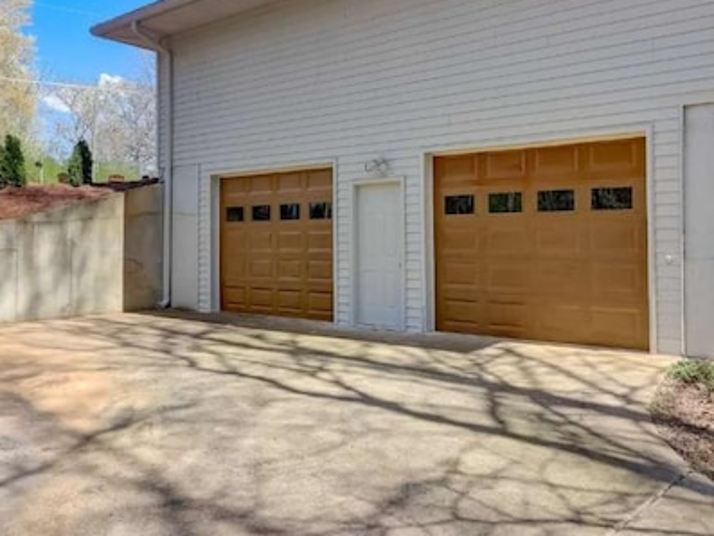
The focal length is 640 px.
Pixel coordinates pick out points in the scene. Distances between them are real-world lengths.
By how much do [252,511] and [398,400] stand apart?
211cm

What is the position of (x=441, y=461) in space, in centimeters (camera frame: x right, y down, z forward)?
(47, 109, 376)

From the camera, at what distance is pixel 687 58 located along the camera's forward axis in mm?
6283

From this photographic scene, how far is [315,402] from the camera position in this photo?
4.92m

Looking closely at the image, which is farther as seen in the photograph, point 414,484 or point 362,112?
point 362,112

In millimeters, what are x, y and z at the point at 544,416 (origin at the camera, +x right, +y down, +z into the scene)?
(1292, 1026, 4654)

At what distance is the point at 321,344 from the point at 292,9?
16.1ft

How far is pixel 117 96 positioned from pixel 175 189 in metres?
13.8

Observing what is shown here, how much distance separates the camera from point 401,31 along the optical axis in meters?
8.07

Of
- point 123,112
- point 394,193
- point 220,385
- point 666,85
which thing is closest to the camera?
point 220,385

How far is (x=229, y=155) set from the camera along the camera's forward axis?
9.81 meters

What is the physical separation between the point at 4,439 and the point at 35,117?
18.2m

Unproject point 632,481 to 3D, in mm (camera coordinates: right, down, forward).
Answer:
(1431, 1108, 3551)

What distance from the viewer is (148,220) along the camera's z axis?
34.3 ft

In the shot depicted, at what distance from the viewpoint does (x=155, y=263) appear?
10.6 m

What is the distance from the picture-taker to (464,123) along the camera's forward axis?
25.0ft

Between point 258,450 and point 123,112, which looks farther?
point 123,112

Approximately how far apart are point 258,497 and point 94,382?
2738mm

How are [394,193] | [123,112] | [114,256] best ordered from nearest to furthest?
1. [394,193]
2. [114,256]
3. [123,112]

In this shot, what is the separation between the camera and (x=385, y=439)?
4100mm

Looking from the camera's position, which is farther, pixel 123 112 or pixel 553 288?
pixel 123 112

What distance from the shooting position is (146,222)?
10.4 meters

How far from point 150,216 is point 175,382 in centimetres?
574
